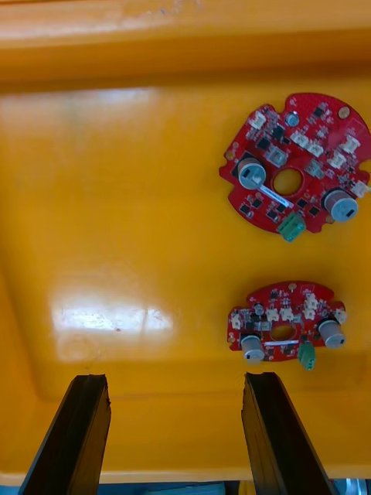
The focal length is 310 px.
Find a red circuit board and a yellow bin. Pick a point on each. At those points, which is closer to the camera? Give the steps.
Red circuit board: pixel (322, 131), depth ≈ 18.1 cm
Yellow bin: pixel (116, 222), depth ≈ 21.9 cm
Compare the depths: 18.1 < 21.9
Answer: red circuit board
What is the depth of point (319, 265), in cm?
23.0
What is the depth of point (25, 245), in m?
0.227
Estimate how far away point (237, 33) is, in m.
0.121
